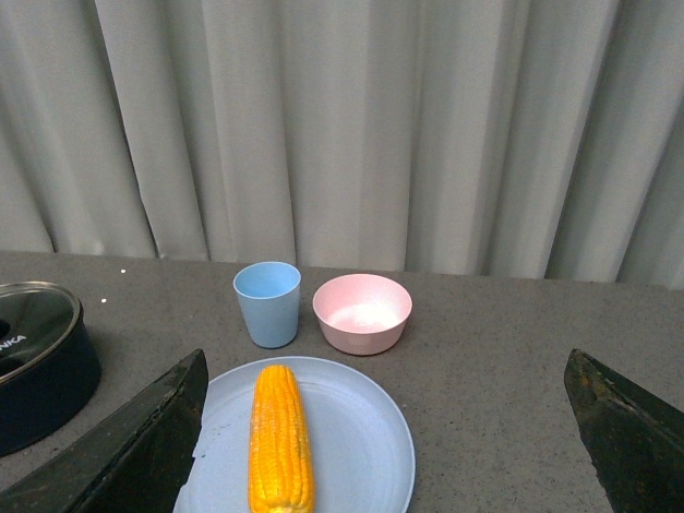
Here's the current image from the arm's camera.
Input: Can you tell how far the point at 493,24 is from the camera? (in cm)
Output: approx. 49.7 cm
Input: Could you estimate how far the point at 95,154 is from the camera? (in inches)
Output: approx. 24.1 in
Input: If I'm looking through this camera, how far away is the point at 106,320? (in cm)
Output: approx. 56.7 cm
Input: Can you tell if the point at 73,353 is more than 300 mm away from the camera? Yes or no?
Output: yes
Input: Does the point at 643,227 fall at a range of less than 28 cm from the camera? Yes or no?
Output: no
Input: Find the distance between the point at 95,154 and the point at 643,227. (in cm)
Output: approx. 79.3 cm
